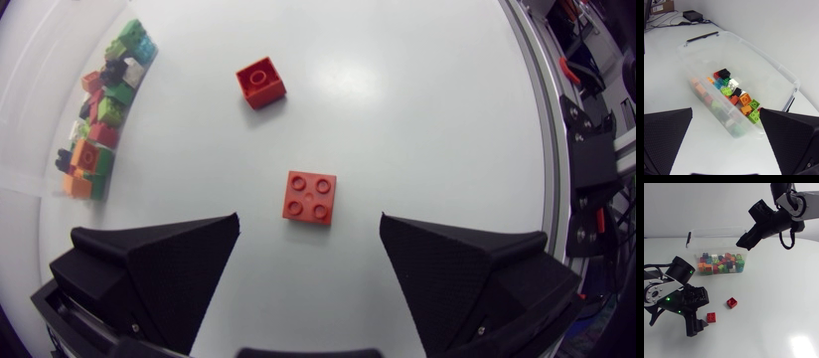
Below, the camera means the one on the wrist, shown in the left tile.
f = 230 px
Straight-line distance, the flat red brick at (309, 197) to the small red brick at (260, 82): ninety-seven millimetres.
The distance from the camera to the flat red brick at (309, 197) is one hundred forty-three millimetres.
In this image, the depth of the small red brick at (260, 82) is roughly one hundred sixty-eight millimetres.
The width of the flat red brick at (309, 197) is thirty-one millimetres.
